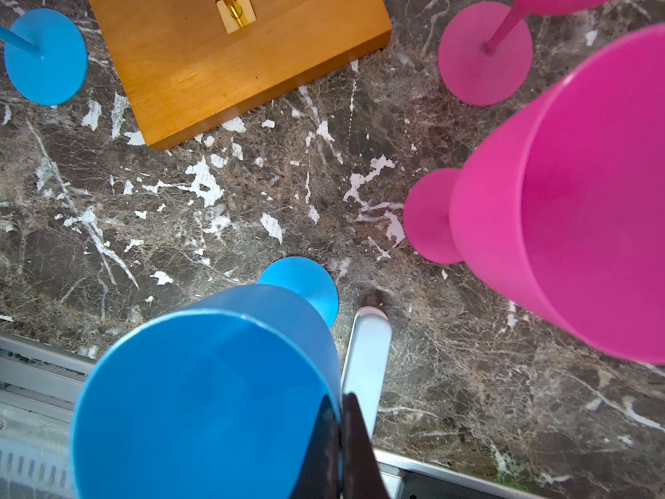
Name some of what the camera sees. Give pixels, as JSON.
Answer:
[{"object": "blue glass", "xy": [199, 411]}]

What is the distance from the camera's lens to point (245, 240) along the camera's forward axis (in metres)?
0.25

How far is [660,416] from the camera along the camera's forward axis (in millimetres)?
236

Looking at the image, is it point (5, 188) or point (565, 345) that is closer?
point (565, 345)

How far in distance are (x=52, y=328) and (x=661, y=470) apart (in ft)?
1.85

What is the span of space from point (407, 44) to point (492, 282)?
0.685 feet

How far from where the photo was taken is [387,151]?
0.24m

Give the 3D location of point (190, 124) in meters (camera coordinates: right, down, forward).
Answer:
(-0.113, -0.093, 0.225)

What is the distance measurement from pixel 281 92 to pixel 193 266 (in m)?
0.16

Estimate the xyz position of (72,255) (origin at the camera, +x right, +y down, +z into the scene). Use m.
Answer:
(-0.239, 0.005, 0.261)

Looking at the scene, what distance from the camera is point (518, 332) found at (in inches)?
9.40

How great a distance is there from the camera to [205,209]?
0.25 m

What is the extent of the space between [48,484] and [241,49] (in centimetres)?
41.5

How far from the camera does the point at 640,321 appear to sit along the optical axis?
0.288 feet

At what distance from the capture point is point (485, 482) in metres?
0.25

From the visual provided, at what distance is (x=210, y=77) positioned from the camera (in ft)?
0.73
